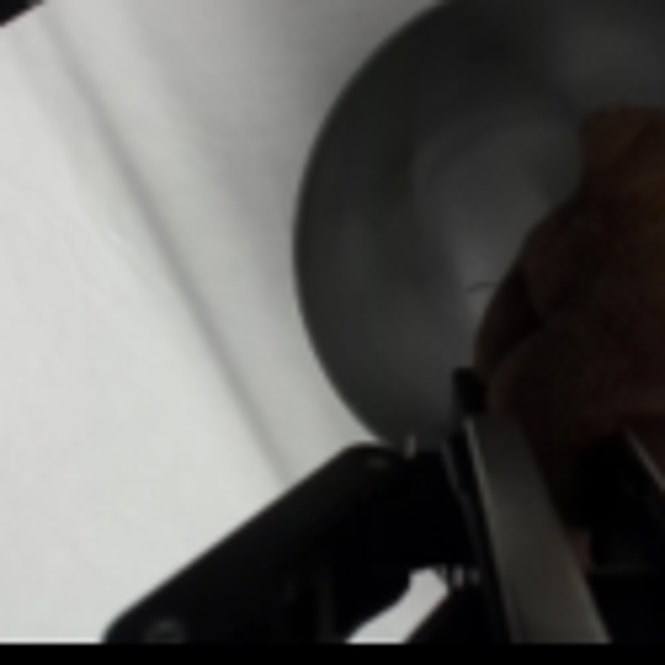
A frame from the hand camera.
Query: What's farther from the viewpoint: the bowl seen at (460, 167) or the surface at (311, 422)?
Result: The surface at (311, 422).
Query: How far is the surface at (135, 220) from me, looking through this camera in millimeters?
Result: 279 millimetres.
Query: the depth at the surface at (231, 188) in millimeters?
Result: 270 millimetres.
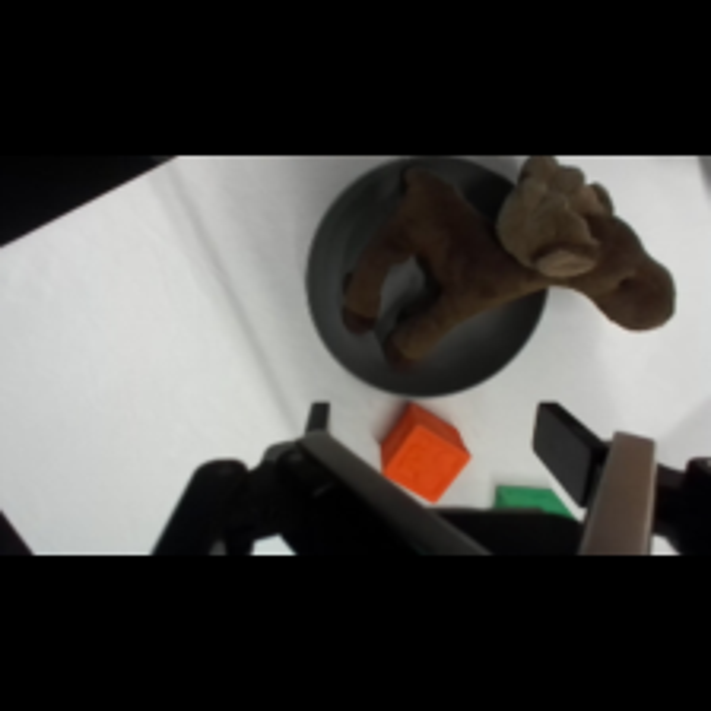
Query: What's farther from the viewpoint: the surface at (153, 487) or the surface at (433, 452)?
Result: The surface at (153, 487).
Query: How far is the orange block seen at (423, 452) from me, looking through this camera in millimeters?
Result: 319 millimetres.
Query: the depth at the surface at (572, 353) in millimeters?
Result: 344 millimetres.
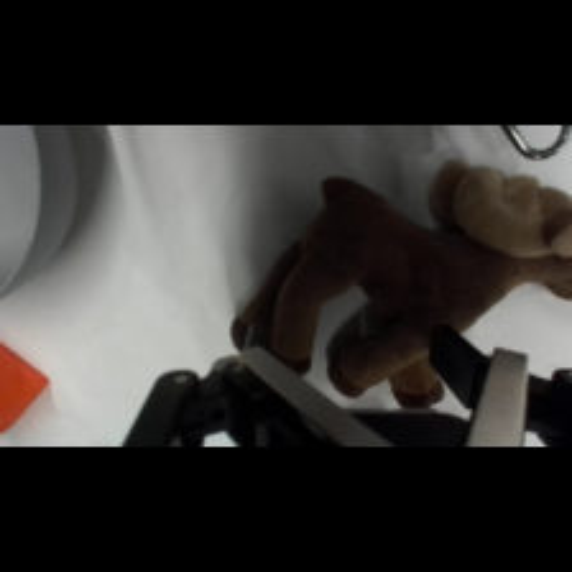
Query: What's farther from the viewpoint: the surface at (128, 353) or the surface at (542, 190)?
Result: The surface at (128, 353).
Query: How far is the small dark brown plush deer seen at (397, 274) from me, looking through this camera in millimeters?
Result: 159 millimetres.
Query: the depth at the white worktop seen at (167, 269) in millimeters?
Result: 204 millimetres.
